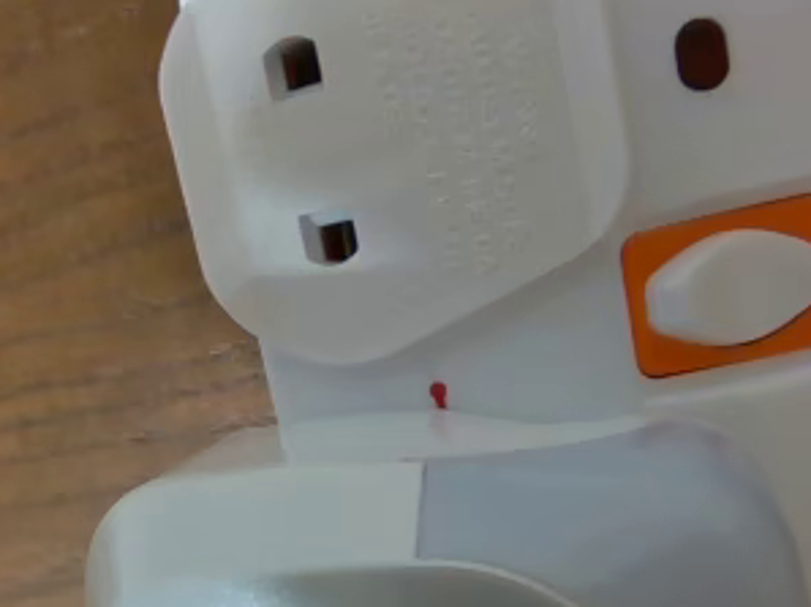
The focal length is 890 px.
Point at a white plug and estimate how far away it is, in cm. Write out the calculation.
Location: (390, 74)
Edge pixels: (182, 168), (615, 86)
Span in the image = √((615 - 182)² + (168 - 86)²) = 441 px
Real span ≈ 4.6 cm
Distance = focal length × real span / span in the image = 890 × 4.6 / 441 = 9.3 cm
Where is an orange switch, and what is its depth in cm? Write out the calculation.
Location: (796, 216)
Edge pixels: (720, 212), (750, 361)
Span in the image = √((750 - 720)² + (361 - 212)²) = 152 px
Real span ≈ 1.6 cm
Distance = focal length × real span / span in the image = 890 × 1.6 / 152 = 9.4 cm
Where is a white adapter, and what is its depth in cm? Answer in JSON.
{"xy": [510, 115], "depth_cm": 8.7}
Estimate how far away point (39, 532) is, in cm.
16.1
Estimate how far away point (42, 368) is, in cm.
15.2
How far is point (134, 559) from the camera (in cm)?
8.5
